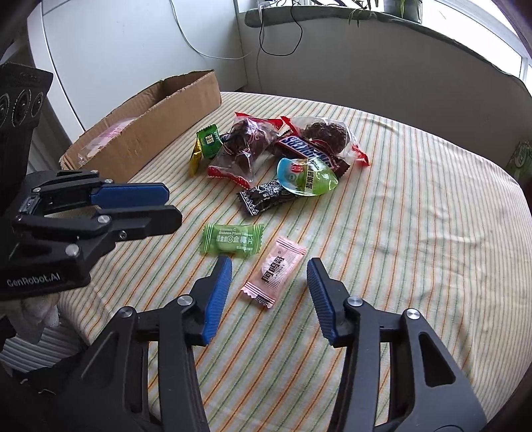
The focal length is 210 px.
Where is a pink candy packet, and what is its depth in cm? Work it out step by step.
Position in the image: (265, 284)
Opposite edges: (262, 262), (287, 278)
Span in the image = √((287 − 262)² + (278 − 262)²) = 30 px
Real span ≈ 2.0 cm
Distance = focal length × real span ÷ span in the image = 210 × 2.0 ÷ 30 = 14.0 cm
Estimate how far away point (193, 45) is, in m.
0.428
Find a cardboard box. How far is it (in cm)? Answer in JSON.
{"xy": [170, 105], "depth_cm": 21.5}
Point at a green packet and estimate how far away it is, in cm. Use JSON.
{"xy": [242, 240], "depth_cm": 14.6}
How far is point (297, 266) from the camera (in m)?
0.134
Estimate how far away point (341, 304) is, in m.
0.075
